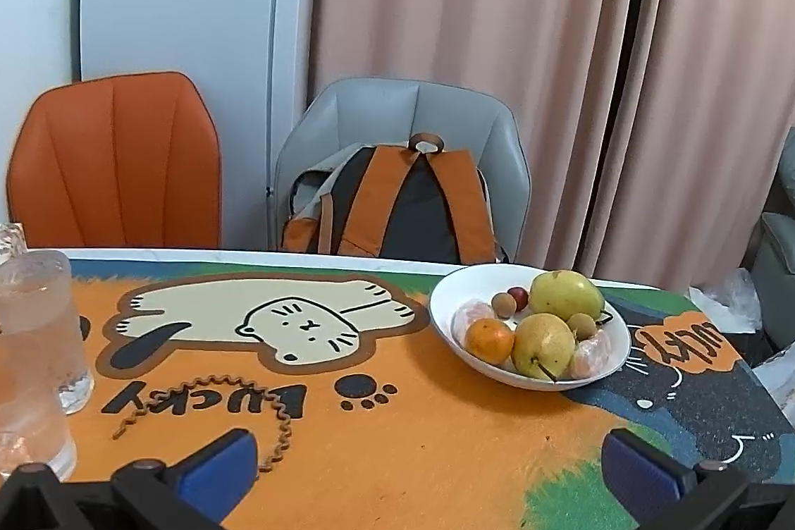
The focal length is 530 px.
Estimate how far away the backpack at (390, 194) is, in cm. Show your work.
Actual size ≈ 34.1 cm
Opposite edges: (292, 187), (488, 201)
Apparent size = √((488 - 292)² + (201 - 187)²) = 196 px
Depth = focal length × actual size / apparent size = 530 × 34.1 / 196 = 92.2 cm
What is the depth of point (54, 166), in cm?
83.8
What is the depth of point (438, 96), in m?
0.958
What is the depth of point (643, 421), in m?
0.453
